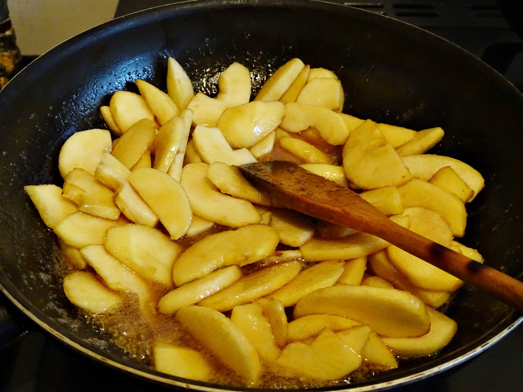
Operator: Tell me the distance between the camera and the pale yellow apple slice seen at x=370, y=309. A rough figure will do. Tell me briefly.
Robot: 11 inches or so.
